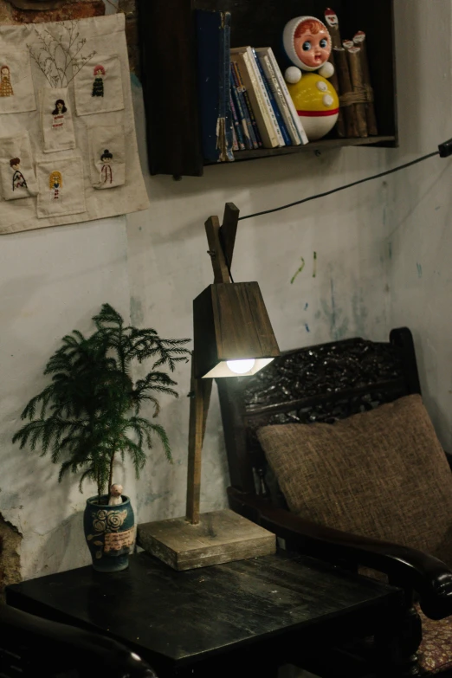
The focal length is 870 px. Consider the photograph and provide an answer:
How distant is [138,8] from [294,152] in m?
0.63

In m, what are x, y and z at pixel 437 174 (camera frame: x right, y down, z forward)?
(0.73, -0.57, 3.01)

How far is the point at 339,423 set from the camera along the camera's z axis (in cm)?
286

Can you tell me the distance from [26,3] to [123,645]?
1640 millimetres

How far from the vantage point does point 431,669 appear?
2242 millimetres

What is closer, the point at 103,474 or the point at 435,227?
the point at 103,474

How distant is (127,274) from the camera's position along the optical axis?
257 centimetres

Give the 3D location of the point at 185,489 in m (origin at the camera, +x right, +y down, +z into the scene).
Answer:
(-0.13, 0.50, 2.88)

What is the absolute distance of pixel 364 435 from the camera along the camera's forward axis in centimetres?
280

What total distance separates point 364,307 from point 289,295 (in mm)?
367

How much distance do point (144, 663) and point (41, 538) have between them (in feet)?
2.89

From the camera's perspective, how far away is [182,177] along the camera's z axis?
275 cm

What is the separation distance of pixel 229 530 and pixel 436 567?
59 cm

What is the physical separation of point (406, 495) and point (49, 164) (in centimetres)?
147

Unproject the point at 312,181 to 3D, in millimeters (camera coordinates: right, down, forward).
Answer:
(302, -553, 3059)

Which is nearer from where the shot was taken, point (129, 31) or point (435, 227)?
point (129, 31)

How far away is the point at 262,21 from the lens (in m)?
2.84

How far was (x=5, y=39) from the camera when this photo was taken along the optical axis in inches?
89.4

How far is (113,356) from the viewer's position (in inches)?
99.7

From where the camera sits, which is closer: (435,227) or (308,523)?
(308,523)

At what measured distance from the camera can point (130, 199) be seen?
2.51 meters
